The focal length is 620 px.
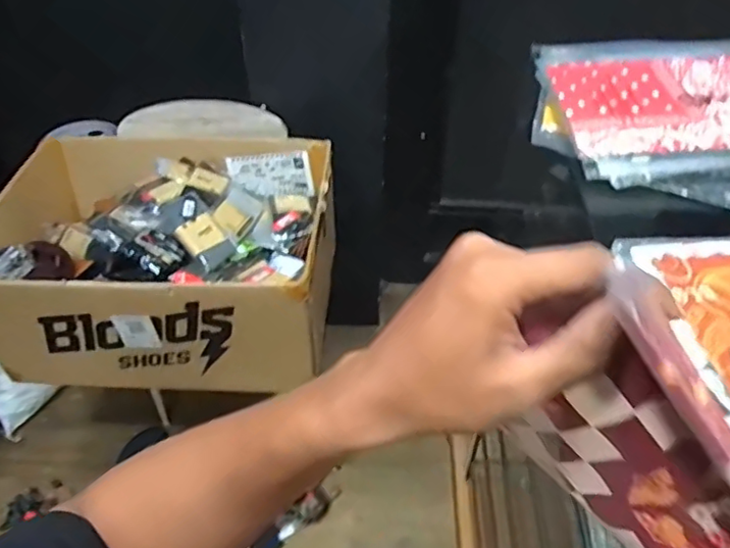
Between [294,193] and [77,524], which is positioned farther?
[294,193]

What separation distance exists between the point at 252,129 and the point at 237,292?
1.835 ft

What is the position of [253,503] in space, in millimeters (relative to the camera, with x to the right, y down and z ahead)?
(-62, 128, 346)

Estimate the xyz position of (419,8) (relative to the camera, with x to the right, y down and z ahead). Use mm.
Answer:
(125, -607, 1436)

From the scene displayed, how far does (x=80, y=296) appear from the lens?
119.2 cm

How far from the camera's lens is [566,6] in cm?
145.7

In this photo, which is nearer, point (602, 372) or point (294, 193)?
point (602, 372)

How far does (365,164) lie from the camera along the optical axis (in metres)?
1.633

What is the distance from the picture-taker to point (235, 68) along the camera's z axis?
1.388 meters

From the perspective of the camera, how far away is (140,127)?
1475 mm

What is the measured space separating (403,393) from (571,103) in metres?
0.586

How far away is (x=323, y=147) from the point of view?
1471 millimetres

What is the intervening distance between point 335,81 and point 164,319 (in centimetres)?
68.2

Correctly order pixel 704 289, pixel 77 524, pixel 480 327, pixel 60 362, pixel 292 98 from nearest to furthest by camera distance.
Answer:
pixel 480 327, pixel 77 524, pixel 704 289, pixel 60 362, pixel 292 98

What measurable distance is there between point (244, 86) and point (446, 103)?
1.729ft

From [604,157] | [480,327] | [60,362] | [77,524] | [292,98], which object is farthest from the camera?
[292,98]

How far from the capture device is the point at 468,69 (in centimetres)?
156.9

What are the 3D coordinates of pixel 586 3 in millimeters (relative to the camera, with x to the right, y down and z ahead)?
(511, -623, 1446)

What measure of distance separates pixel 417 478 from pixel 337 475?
8.20 inches

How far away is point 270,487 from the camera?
34.0cm

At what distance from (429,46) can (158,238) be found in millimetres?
790

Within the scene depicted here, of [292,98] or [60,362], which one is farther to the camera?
[292,98]

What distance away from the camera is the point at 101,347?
127.5 cm
